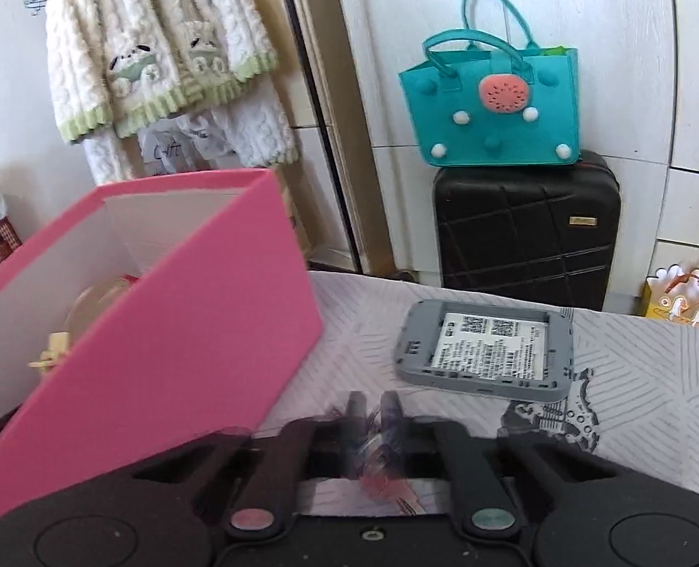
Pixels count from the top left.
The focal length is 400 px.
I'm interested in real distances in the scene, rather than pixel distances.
Between point (502, 210) and point (145, 542), what's the distance? No need to be exact. Write numbers in words. Answer: Seventy-three centimetres
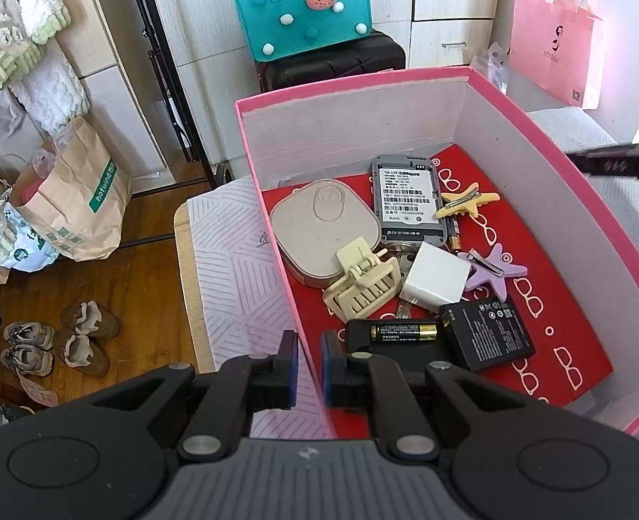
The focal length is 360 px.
Between point (18, 109) and point (179, 302), what's the distance? No need to be exact. Write numbers in words. Answer: Eighty-four centimetres
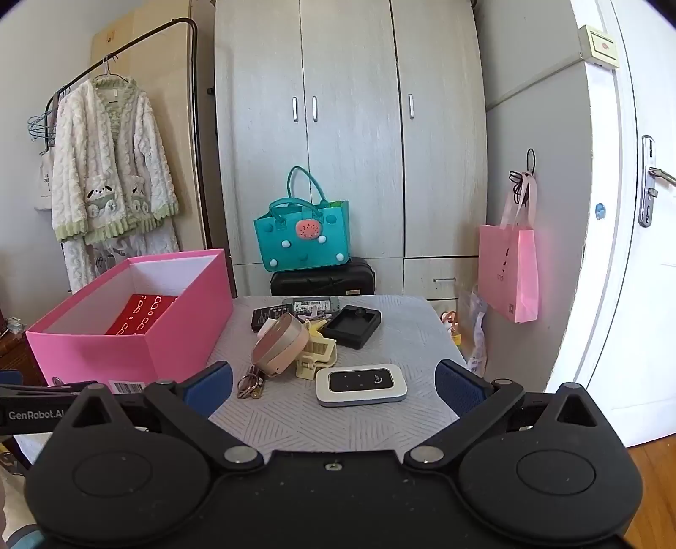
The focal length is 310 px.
Between point (342, 143) and point (342, 424), what's the distance? No need to be exact. Write numbers in words. Answer: One hundred five centimetres
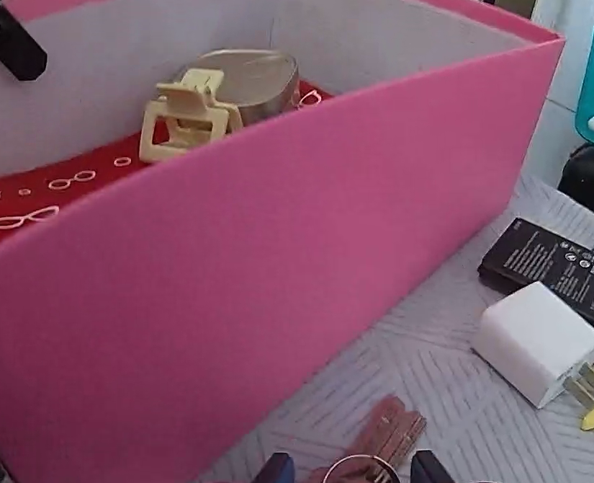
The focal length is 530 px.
Between point (101, 393) and point (591, 259), what's the distance? No need to be exact. Write numbers in words. Answer: Twenty-four centimetres
